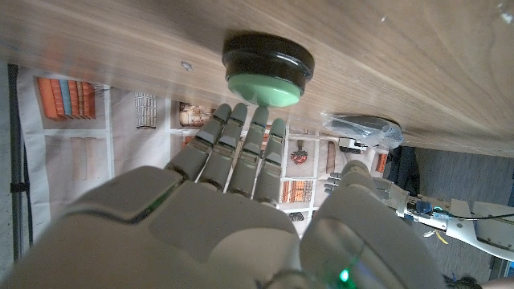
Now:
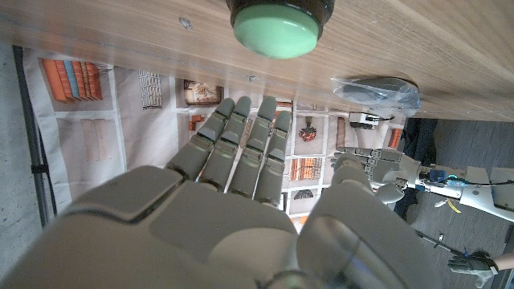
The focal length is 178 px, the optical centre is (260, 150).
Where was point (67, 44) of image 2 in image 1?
[65, 68]
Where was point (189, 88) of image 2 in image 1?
[185, 110]
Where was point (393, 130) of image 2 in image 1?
[379, 155]
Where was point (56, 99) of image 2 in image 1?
[47, 117]
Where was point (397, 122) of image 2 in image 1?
[383, 148]
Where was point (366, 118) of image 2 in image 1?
[355, 143]
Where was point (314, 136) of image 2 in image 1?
[305, 159]
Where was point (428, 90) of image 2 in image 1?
[409, 127]
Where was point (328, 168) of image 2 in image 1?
[318, 191]
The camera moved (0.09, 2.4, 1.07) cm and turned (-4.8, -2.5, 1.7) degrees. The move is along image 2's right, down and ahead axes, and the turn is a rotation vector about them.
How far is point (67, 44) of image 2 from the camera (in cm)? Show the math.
In image 1: (65, 68)
Lens distortion: small, but non-square pixels can throw off triangulation
Estimated depth ≈ 39.0 cm
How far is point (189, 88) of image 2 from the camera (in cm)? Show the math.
In image 1: (185, 110)
Lens distortion: small
Corrected for the turn = (185, 110) rotated by (4.8, 2.5, -1.7) degrees = (191, 97)
Disparity in y = 97 − 88 = 9 px, too small to triangulate
Estimated depth ≈ 66.3 cm
